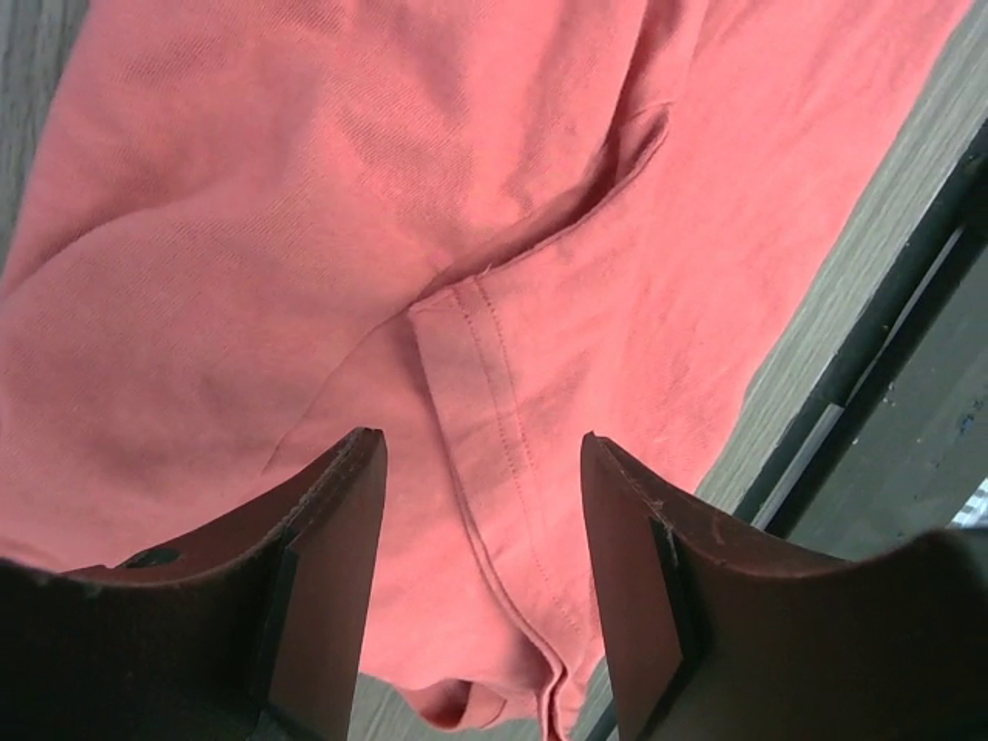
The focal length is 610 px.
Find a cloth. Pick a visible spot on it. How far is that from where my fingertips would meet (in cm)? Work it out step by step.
Where the fingertips would meet: at (481, 448), depth: about 14.9 cm
Cloth: at (485, 230), depth: about 16.8 cm
Forward = object depth - fingertip depth = 16.8 - 14.9 = 1.9 cm
Right of the fingertips: about 0.1 cm
Down from the fingertips: about -5.8 cm
Total distance = sqrt(forward^2 + right^2 + down^2) = sqrt(1.9^2 + 0.1^2 + (-5.8)^2) = 6.1 cm
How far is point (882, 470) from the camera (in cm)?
29.2
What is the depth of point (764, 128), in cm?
18.9
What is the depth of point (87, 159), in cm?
14.1
